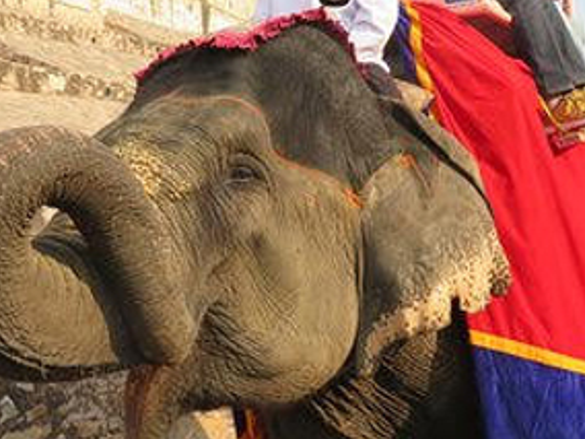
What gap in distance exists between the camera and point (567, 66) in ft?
11.5

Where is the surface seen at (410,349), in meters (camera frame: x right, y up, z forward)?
(0.33, -0.36, 2.98)

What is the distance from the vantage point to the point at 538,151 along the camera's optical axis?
3229mm

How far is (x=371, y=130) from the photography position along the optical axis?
2696 millimetres

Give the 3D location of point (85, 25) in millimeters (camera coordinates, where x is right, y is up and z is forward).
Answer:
(-3152, 2951, 16496)

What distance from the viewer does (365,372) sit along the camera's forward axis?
2.61 meters

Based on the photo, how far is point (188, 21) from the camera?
26.2 meters

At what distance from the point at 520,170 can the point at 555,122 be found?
1.15 feet

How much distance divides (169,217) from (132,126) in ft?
0.92

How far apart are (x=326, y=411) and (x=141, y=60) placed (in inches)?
543

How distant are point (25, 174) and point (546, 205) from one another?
1.80 meters

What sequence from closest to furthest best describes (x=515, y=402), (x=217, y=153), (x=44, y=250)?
(x=44, y=250), (x=217, y=153), (x=515, y=402)

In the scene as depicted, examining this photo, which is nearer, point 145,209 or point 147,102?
point 145,209

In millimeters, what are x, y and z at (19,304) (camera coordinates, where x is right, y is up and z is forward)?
(-463, -143, 1852)

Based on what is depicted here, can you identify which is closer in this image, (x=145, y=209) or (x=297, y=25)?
(x=145, y=209)

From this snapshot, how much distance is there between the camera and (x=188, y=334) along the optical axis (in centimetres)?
208

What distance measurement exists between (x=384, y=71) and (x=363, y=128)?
27 centimetres

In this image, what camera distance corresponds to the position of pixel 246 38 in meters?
2.63

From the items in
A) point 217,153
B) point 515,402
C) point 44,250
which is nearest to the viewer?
point 44,250

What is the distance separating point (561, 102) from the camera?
344 centimetres

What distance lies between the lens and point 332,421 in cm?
305

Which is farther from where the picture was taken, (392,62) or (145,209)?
(392,62)

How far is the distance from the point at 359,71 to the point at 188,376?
0.93 meters
